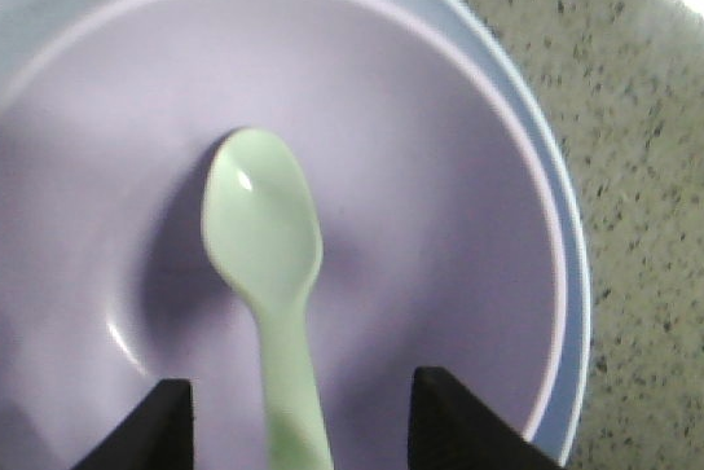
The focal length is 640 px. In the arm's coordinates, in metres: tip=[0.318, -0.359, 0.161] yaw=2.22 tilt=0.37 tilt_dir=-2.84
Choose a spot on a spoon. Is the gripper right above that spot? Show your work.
Spoon: pixel (259, 223)
Going straight down, the gripper lands at: (277, 368)
Offset right in the image ~ -0.004 m
Offset up in the image ~ 0.037 m
Image right, in the arm's axes = (cos(yaw), sin(yaw)) = (cos(2.22), sin(2.22)) = (-0.605, 0.797)
Image up, in the arm's axes = (-sin(yaw), cos(yaw)) = (-0.797, -0.605)
Move = offset right * image right + offset up * image up = -0.004 * (-0.605, 0.797) + 0.037 * (-0.797, -0.605) = (-0.027, -0.026) m
Target = tip + move = (0.318, -0.359) + (-0.027, -0.026) = (0.291, -0.385) m
Distance to move = sqrt((-0.027)**2 + (-0.026)**2) = 0.037 m
Lined up (within 0.02 m)? 0.037 >= 0.02, so no
